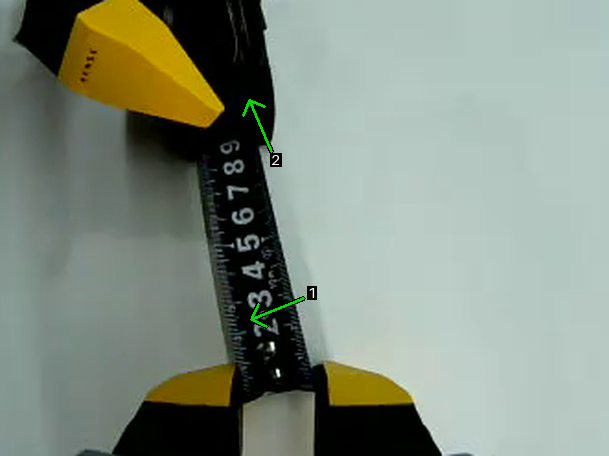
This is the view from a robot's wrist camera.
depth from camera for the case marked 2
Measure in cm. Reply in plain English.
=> The picture puts the case marked 2 at a depth of 13.2 centimeters.
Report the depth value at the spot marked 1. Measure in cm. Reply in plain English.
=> The spot marked 1 appears at a camera distance of 11.7 centimeters.
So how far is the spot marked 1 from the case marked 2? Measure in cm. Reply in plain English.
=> From the spot marked 1 to the case marked 2 it is 7.5 centimeters.
